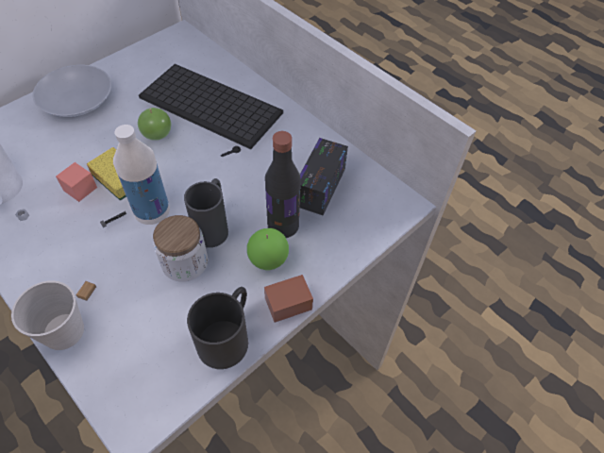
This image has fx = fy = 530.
**Is the keyboard at x=212, y=106 or the bottle at x=282, y=188 the nearer one?**
Should be the bottle.

**Tell me the distance between the camera and the box at x=322, y=175. No need to be exact.**
The camera is 98 cm from the box at x=322, y=175.

**How far off is the spot at pixel x=243, y=140 from whoever took this picture? No need to be exact.**
I'd estimate 110 cm.

**So how far is the bottle at x=282, y=188 from the box at x=322, y=175? No need to be exact.**
Looks like 14 cm.

**What's the depth of the spot at pixel x=70, y=191 in this frame? No need to be exact.**
Close to 100 cm.

**For this image, determine the depth of the spot at pixel x=140, y=124. No need to be exact.**
Looks like 107 cm.

**how far away is the spot at pixel x=227, y=72 from the camera in this shot
No need to be exact.**
Somewhere near 125 cm.

**What depth would a depth sensor at the camera report for the spot at pixel x=342, y=206? No need to be exact.**
The depth is 103 cm.

